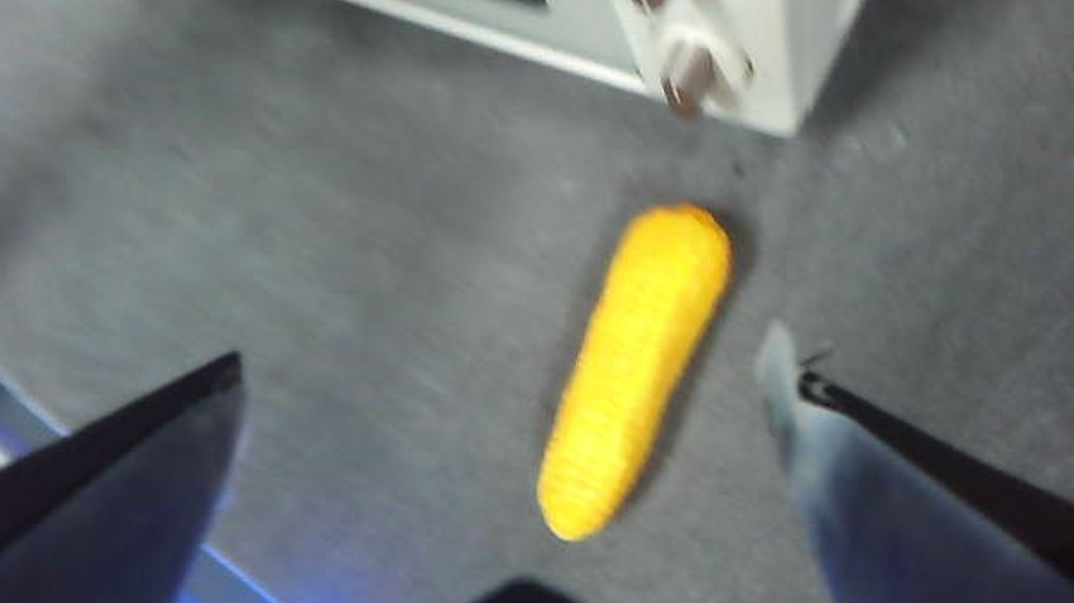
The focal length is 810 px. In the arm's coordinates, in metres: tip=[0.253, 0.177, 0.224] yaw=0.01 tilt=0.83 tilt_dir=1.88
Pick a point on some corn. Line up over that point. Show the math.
Corn: pixel (668, 274)
Spot straight below the gripper: (671, 492)
Error right in the picture ≈ 0.010 m
Error up in the picture ≈ 0.074 m
Picture right, in the arm's axes = (cos(yaw), sin(yaw)) = (cos(0.01), sin(0.01)) = (1.000, 0.010)
Picture up, in the arm's axes = (-sin(yaw), cos(yaw)) = (-0.010, 1.000)
Move = error right * picture right + error up * picture up = 0.010 * (1.000, 0.010) + 0.074 * (-0.010, 1.000) = (0.009, 0.074) m
Goal = tip + move = (0.253, 0.177) + (0.009, 0.074) = (0.262, 0.251) m
Distance to move = sqrt(0.009^2 + 0.074^2) = 0.075 m
Lined up to begin with (within 0.02 m)? 0.075 >= 0.02, so no
